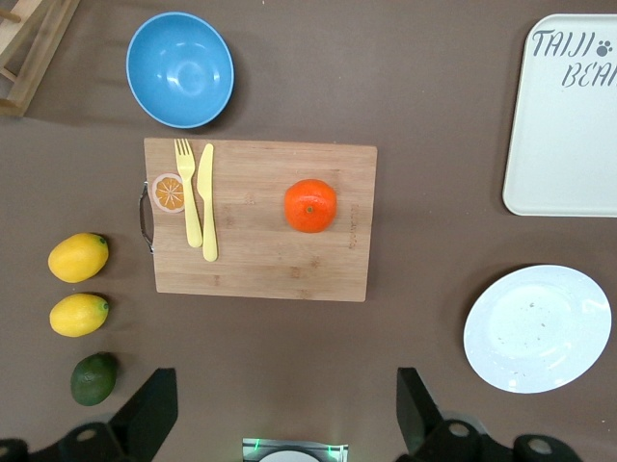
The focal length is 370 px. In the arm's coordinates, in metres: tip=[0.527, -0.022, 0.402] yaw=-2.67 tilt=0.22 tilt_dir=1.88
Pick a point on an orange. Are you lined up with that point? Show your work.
Orange: at (309, 199)
Spot straight below the gripper: (312, 205)
Offset right in the picture ≈ -0.003 m
Offset up in the picture ≈ 0.007 m
Picture right, in the arm's axes = (cos(yaw), sin(yaw)) = (cos(-2.67), sin(-2.67)) = (-0.891, -0.454)
Picture up, in the arm's axes = (-sin(yaw), cos(yaw)) = (0.454, -0.891)
Move = offset right * picture right + offset up * picture up = -0.003 * (-0.891, -0.454) + 0.007 * (0.454, -0.891) = (0.006, -0.005) m
New position = tip + move = (0.527, -0.022) + (0.006, -0.005) = (0.533, -0.027) m
Length of the move = sqrt(0.006^2 + (-0.005)^2) = 0.008 m
Lined up (within 0.02 m)? 0.008 < 0.02, so yes
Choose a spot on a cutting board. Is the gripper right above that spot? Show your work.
Cutting board: at (268, 260)
Spot straight below the gripper: (312, 205)
Offset right in the picture ≈ -0.070 m
Offset up in the picture ≈ -0.097 m
Picture right, in the arm's axes = (cos(yaw), sin(yaw)) = (cos(-2.67), sin(-2.67)) = (-0.891, -0.454)
Picture up, in the arm's axes = (-sin(yaw), cos(yaw)) = (0.454, -0.891)
Move = offset right * picture right + offset up * picture up = -0.070 * (-0.891, -0.454) + (-0.097) * (0.454, -0.891) = (0.018, 0.118) m
New position = tip + move = (0.527, -0.022) + (0.018, 0.118) = (0.545, 0.096) m
Length of the move = sqrt(0.018^2 + 0.118^2) = 0.119 m
Lined up (within 0.02 m)? 0.119 >= 0.02, so no
